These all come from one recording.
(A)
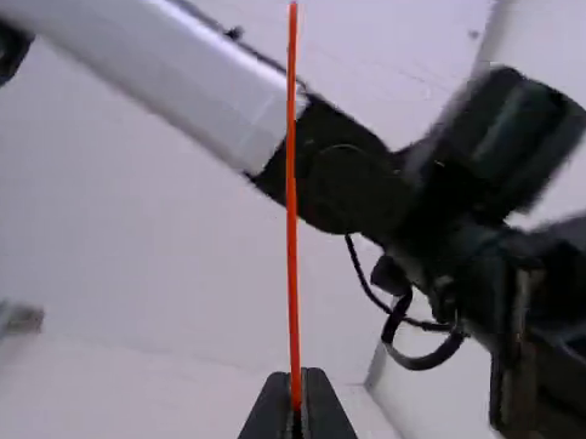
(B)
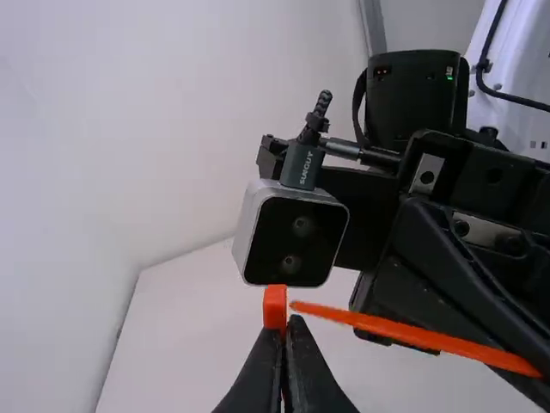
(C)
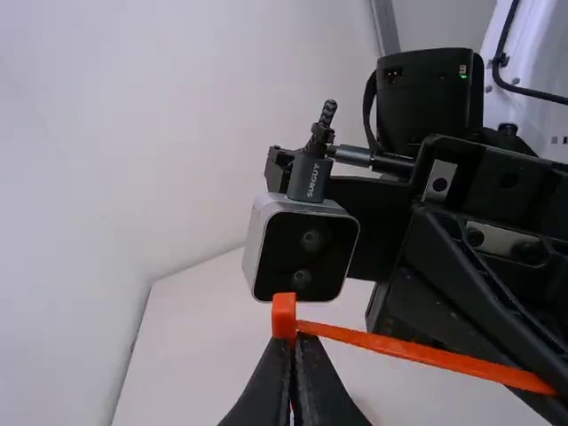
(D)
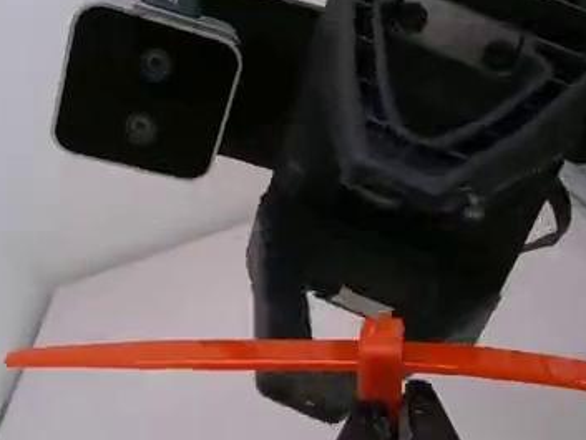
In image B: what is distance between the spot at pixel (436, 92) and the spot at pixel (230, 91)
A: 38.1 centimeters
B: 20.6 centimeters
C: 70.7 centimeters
C: 70.7 centimeters
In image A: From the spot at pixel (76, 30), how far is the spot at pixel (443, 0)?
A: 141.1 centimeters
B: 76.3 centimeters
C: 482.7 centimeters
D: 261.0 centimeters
B: 76.3 centimeters
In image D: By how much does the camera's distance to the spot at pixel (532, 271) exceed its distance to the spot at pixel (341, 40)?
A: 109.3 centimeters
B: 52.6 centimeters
B: 52.6 centimeters
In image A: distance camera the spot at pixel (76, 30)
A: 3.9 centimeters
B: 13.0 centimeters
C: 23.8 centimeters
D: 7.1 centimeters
C: 23.8 centimeters
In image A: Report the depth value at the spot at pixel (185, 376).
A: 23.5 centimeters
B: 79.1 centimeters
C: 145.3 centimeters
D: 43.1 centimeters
B: 79.1 centimeters
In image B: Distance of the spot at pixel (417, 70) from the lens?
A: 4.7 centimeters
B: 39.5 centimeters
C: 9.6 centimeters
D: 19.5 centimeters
D: 19.5 centimeters
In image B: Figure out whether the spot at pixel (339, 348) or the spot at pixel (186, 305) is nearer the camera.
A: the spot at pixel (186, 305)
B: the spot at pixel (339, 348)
B: the spot at pixel (339, 348)
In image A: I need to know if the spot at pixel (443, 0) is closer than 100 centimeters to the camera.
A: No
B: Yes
B: Yes
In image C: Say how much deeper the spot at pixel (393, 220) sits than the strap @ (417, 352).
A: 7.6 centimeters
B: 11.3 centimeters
A: 7.6 centimeters
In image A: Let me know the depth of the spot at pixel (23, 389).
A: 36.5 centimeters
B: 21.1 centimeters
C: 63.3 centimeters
C: 63.3 centimeters
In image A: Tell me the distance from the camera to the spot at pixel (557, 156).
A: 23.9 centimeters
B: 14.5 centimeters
A: 23.9 centimeters
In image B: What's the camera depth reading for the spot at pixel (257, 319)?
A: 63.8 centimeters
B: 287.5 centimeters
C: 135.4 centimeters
A: 63.8 centimeters
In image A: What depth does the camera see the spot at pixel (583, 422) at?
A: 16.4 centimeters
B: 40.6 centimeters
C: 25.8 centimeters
A: 16.4 centimeters
